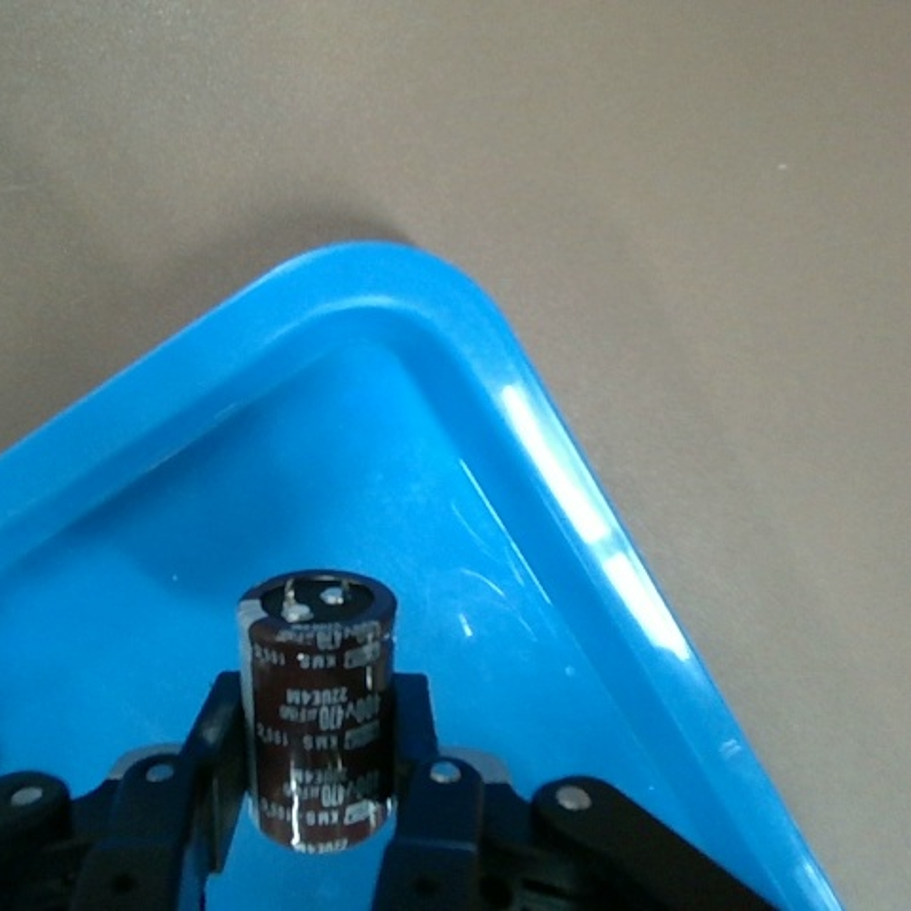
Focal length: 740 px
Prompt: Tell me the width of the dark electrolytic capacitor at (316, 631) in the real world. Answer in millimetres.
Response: 26 millimeters.

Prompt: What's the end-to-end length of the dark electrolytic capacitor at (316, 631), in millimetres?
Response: 52 millimeters.

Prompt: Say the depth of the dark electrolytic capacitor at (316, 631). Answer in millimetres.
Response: 126 millimeters.

